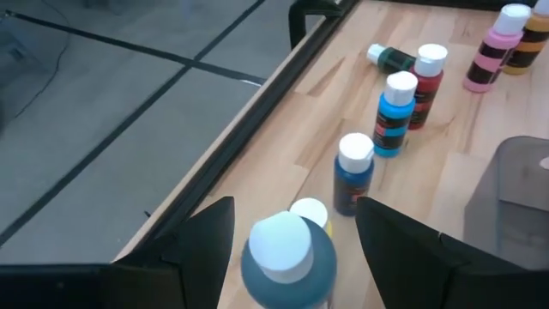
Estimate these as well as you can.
For someone facing the lens head-on, which arm, left or right, could reach the dark green bottle located at 391,59 without crossing their body? Answer: Left.
A gripper sweeps horizontally across the image from the right edge to the left edge. Which does it pass first, the pale cap located at 287,262 or the light blue bottle located at 395,115? Answer: The light blue bottle.
Picture this frame reflected across its vertical center line. On which side of the pale cap located at 287,262, left or right, does the dark green bottle located at 391,59 land? Answer: Left.
Suppose a laser rangefinder on the camera measures both. Which reflection returns later, the dark green bottle located at 391,59 or the pale cap located at 287,262? Answer: The dark green bottle.
